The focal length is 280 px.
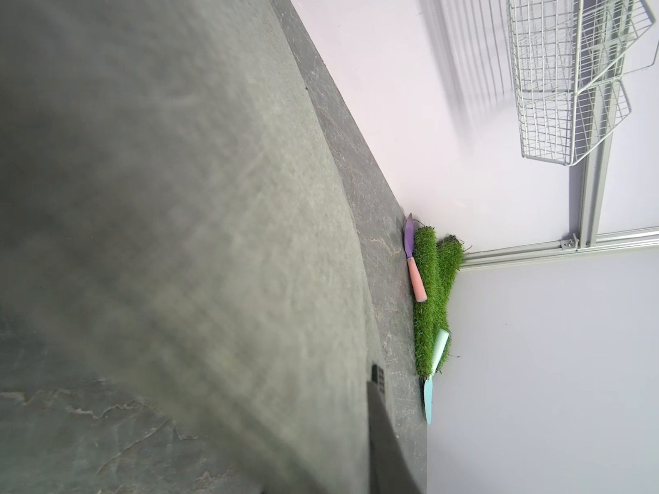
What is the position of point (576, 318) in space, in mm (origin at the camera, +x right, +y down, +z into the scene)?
(593, 160, 658)

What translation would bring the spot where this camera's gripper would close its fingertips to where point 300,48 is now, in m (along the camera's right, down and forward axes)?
(-0.044, -0.325, 0.312)

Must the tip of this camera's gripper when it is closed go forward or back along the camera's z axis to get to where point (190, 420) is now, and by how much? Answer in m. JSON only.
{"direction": "back", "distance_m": 0.046}

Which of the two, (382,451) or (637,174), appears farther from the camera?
(637,174)

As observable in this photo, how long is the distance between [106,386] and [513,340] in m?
0.819

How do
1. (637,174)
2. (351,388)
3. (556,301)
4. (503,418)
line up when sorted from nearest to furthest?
(351,388) < (637,174) < (503,418) < (556,301)

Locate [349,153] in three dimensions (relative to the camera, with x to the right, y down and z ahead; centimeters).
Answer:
(3.7, -15.8, 49.8)

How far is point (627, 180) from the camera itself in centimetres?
55.0

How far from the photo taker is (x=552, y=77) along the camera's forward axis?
402mm

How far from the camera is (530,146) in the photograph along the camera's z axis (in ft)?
1.379

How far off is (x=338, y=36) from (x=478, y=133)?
0.318m

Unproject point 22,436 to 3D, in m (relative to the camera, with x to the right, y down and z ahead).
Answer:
(-0.153, 0.089, 0.141)

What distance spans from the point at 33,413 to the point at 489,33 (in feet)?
2.032

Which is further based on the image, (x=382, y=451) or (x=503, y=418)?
(x=503, y=418)

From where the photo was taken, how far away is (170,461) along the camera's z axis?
19.4 centimetres

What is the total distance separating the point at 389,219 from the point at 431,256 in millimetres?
161

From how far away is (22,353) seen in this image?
14.4cm

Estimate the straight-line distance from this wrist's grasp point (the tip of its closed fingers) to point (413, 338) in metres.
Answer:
0.608

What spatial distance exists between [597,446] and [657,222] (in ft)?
1.578

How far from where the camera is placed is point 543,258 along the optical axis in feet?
2.444

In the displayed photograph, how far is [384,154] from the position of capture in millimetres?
615

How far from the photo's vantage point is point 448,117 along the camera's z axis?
52.9cm

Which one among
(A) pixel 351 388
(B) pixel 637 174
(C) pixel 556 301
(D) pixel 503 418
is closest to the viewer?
(A) pixel 351 388

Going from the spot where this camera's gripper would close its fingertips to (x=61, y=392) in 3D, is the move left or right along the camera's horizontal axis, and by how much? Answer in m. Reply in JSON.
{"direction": "left", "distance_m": 0.149}

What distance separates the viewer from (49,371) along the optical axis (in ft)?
0.498

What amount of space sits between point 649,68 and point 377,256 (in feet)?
1.592

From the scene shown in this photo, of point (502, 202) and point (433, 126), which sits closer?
point (433, 126)
